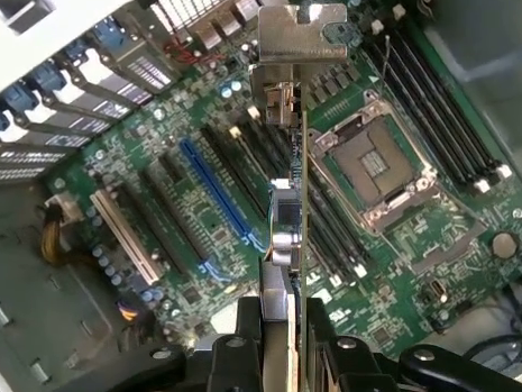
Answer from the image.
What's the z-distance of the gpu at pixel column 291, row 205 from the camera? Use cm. Its depth is about 14.6 cm.
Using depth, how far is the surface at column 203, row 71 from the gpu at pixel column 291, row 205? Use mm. Estimated: 236 mm.
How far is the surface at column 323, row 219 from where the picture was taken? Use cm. Somewhere near 35.3 cm.
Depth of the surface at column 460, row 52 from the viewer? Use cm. Looks like 32.7 cm.
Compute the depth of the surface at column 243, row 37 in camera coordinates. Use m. 0.347 m.
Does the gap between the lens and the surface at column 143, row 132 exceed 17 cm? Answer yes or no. Yes.
